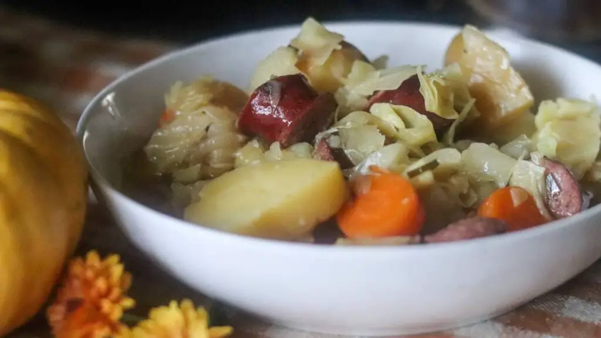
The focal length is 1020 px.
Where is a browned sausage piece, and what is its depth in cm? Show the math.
Pixel: (287, 111)
Opposite edges: (238, 118), (336, 105)
Apparent size = √((336 - 238)² + (118 - 105)²) = 99 px
Physical size ≈ 3.8 cm
Distance = focal length · physical size / apparent size = 1020 · 3.8 / 99 = 39.2 cm
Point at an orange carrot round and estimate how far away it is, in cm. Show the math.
Pixel: (382, 208)
Opposite edges: (337, 220), (419, 198)
Apparent size = √((419 - 337)² + (220 - 198)²) = 85 px
Physical size ≈ 2.8 cm
Distance = focal length · physical size / apparent size = 1020 · 2.8 / 85 = 33.6 cm
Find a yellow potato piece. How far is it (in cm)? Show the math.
Pixel: (272, 198)
Opposite edges: (183, 214), (346, 188)
Apparent size = √((346 - 183)² + (214 - 188)²) = 165 px
Physical size ≈ 5.5 cm
Distance = focal length · physical size / apparent size = 1020 · 5.5 / 165 = 34.0 cm
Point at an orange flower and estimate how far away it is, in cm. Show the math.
Pixel: (91, 298)
Opposite edges: (64, 337), (118, 256)
Apparent size = √((118 - 64)² + (337 - 256)²) = 97 px
Physical size ≈ 3.3 cm
Distance = focal length · physical size / apparent size = 1020 · 3.3 / 97 = 34.7 cm
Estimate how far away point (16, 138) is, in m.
0.345
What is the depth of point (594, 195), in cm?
38.3
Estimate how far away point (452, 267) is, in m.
0.311
